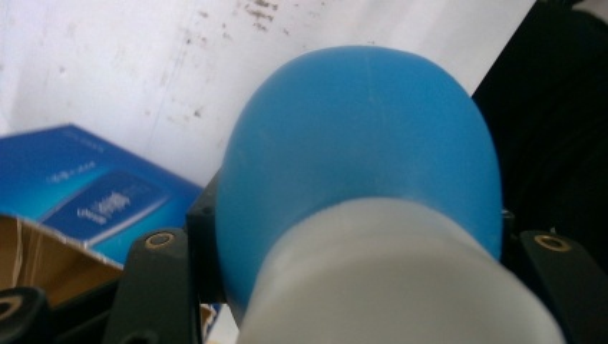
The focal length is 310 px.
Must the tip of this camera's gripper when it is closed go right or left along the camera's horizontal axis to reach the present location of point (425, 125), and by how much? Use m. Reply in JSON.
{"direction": "right", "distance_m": 0.022}

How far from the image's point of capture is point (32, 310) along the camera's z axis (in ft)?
0.207

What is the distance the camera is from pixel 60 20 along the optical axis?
1.069 feet

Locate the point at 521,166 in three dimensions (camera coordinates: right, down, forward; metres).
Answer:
(0.297, -0.006, 0.418)

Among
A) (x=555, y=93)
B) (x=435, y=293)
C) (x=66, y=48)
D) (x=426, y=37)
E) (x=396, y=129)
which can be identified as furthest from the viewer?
(x=555, y=93)

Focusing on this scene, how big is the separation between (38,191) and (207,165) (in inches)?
6.21

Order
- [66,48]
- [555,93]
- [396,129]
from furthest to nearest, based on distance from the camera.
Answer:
[555,93] → [66,48] → [396,129]

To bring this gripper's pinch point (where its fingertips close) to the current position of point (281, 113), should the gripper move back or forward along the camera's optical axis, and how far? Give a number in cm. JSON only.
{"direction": "back", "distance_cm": 2.7}

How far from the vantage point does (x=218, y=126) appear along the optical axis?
35.2 centimetres

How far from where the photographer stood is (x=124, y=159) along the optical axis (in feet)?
1.132

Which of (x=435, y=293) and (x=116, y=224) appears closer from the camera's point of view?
(x=435, y=293)

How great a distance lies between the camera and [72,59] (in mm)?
337

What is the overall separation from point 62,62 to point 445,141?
0.413 m

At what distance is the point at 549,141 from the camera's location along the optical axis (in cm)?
40.3

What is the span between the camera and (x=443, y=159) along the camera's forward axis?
0.080 m

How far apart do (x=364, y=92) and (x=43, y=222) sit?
0.831 feet

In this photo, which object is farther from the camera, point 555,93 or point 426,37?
point 555,93

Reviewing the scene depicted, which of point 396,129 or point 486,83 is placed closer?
point 396,129

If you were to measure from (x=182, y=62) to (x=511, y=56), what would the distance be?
412 millimetres

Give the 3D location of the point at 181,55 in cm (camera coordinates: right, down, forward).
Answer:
(-12.9, -12.4, 33.0)

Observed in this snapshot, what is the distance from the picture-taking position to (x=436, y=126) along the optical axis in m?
0.082

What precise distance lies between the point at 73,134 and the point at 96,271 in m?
0.153

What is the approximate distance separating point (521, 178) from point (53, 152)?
0.552 metres

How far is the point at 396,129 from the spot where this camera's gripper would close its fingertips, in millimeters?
39

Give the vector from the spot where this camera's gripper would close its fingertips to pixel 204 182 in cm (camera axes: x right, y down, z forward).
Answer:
(-12.9, 0.7, 26.1)

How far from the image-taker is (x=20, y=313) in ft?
0.204

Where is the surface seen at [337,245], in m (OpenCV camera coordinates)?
(0.007, 0.014, 0.059)
